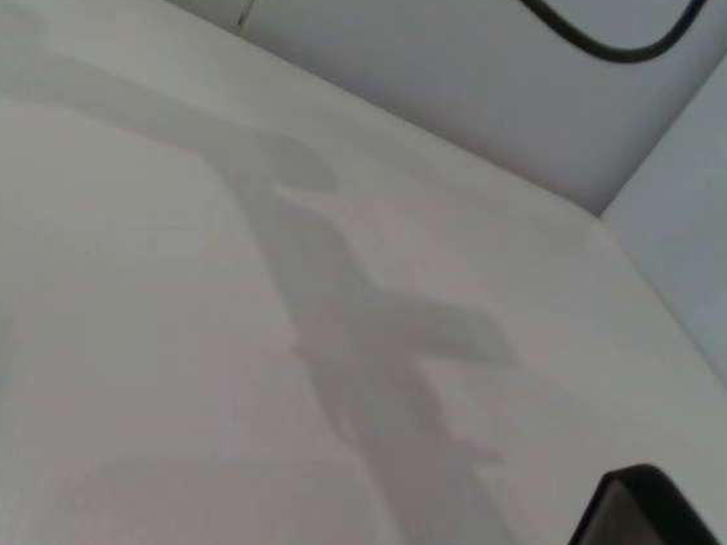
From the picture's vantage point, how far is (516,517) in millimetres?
290

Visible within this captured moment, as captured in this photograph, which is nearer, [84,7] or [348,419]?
[348,419]

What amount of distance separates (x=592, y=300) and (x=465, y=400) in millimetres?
213

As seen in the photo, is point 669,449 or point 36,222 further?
point 669,449

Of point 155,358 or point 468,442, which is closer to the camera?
point 155,358

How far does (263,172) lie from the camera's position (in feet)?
1.291

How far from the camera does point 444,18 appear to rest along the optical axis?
0.567 metres

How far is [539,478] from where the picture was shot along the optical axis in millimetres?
317

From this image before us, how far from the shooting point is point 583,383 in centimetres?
40.9

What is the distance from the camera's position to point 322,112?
0.508m

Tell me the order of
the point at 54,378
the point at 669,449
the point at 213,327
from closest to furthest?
the point at 54,378, the point at 213,327, the point at 669,449

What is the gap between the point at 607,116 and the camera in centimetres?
64.0

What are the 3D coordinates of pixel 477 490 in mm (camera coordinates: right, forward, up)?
(42, 289, -81)

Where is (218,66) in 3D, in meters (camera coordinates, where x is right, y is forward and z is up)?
(-0.087, 0.473, 0.124)

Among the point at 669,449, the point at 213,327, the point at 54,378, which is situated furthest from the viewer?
the point at 669,449

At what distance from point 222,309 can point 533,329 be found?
20.1cm

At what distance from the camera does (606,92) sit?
62.6 centimetres

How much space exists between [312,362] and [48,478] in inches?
4.48

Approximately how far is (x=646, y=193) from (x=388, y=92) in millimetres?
232

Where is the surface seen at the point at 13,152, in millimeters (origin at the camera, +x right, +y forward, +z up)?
(-129, 293, 44)

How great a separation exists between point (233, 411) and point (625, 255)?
473 mm

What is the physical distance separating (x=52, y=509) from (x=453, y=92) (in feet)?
1.580

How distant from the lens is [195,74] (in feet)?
1.455
